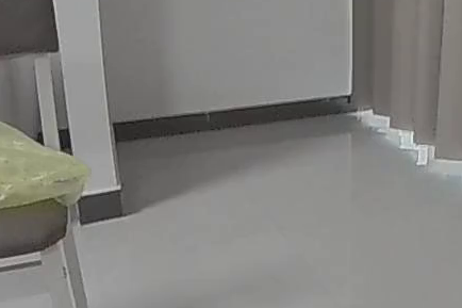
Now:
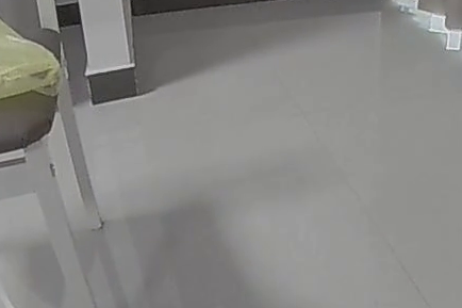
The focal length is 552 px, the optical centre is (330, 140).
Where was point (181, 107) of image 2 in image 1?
[166, 226]
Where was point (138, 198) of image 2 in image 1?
out of view
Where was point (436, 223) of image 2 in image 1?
out of view
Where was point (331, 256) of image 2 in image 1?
out of view
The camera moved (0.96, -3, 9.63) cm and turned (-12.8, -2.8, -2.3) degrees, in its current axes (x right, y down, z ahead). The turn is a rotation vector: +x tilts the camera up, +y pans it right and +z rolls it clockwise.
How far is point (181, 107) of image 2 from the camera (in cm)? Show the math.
Match in image 1: (166, 226)
Lens distortion: too large to triangulate
Estimated depth ≈ 150.8 cm
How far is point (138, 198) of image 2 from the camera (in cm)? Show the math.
Match in image 1: out of view, so can't triangulate
Estimated depth ≈ 115.3 cm
